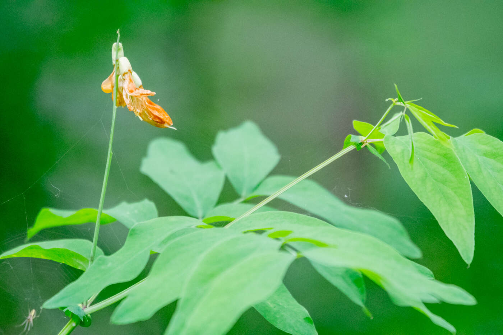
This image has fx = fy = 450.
The actual length of the drooping flower head seen at (134,92) is close to 35 millimeters.
Measured point to point, the slender plant stem seen at (109,158) and the drooping flower head seen at (134,92) are 29 millimeters apart.
